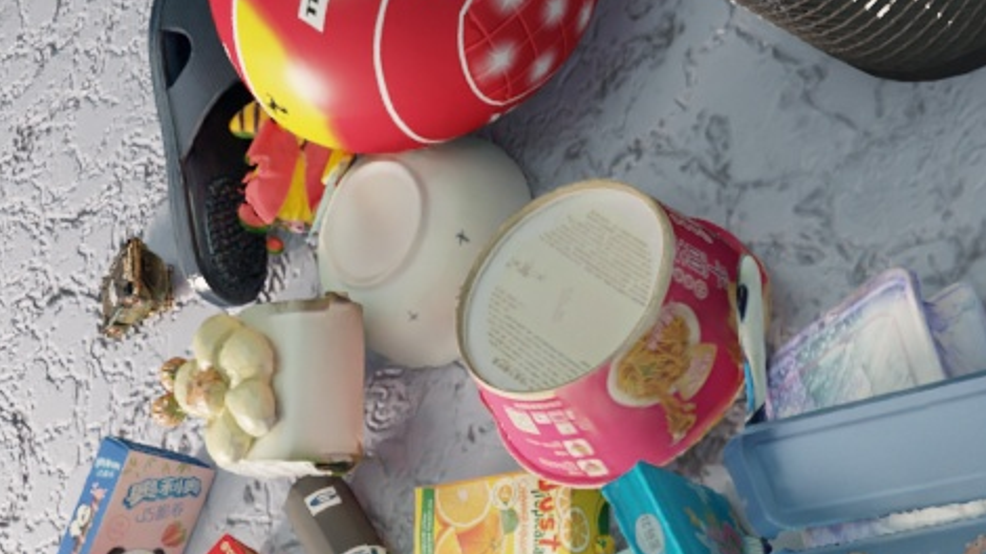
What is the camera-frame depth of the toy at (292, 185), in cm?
129.0
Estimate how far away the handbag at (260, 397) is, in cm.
123.4
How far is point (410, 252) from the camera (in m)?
1.19
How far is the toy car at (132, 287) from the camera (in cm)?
141.1
